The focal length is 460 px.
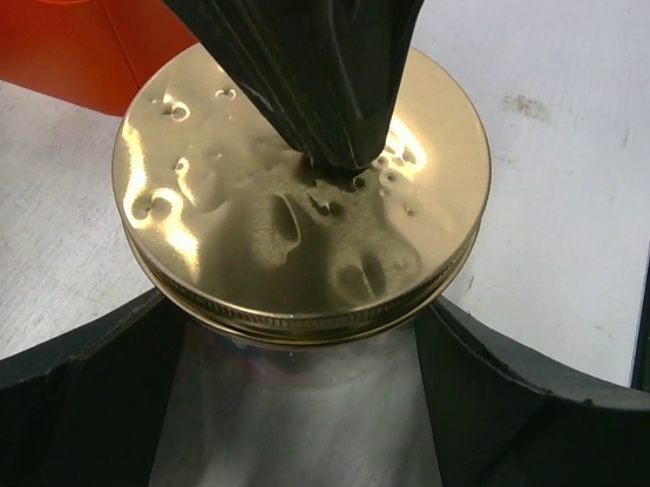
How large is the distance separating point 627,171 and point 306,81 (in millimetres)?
166

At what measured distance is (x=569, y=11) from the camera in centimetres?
22.0

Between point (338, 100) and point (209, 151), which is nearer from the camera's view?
point (338, 100)

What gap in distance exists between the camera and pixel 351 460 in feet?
0.433

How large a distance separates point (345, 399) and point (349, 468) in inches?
0.75

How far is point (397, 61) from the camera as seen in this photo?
0.077 m

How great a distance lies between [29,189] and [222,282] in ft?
0.414

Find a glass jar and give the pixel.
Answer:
[293,427]

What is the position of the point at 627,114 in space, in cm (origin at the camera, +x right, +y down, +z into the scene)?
(12.6, -5.4, 19.3)

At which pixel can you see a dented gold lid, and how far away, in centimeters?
(235, 228), 8.9 centimeters

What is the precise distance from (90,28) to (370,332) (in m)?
0.134

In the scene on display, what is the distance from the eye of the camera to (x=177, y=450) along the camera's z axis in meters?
0.132

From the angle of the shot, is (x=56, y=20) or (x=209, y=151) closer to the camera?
(x=209, y=151)

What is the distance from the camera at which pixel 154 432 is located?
0.119m

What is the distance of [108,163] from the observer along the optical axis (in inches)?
6.83

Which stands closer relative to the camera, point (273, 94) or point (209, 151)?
point (273, 94)

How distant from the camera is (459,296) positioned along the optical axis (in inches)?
6.12

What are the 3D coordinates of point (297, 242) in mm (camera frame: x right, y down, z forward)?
(-5, 0, 88)

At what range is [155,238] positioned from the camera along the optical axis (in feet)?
0.287
